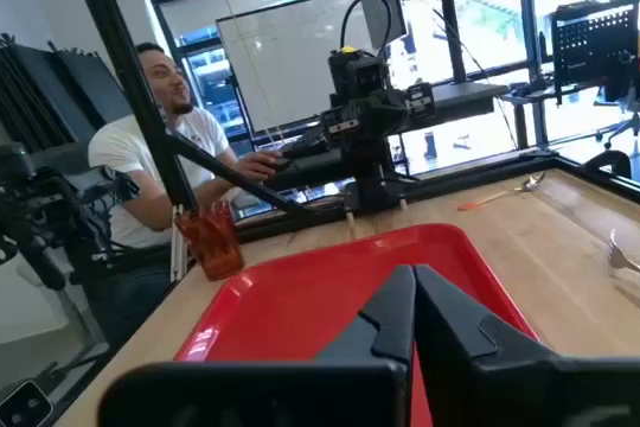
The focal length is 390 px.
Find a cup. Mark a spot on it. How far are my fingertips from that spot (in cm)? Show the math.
Where the fingertips would meet: at (416, 280), depth: about 10.9 cm
Cup: at (204, 224), depth: about 62.0 cm
Ahead = object depth - fingertip depth = 62.0 - 10.9 = 51.1 cm
Right of the fingertips: about -29.2 cm
Down from the fingertips: about -0.2 cm
Distance = sqrt(ahead^2 + right^2 + down^2) = sqrt(51.1^2 + (-29.2)^2 + (-0.2)^2) = 58.9 cm
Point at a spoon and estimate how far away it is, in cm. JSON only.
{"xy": [533, 179], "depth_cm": 73.0}
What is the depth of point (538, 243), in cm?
50.3
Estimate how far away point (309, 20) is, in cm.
305.9
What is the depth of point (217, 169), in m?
0.766
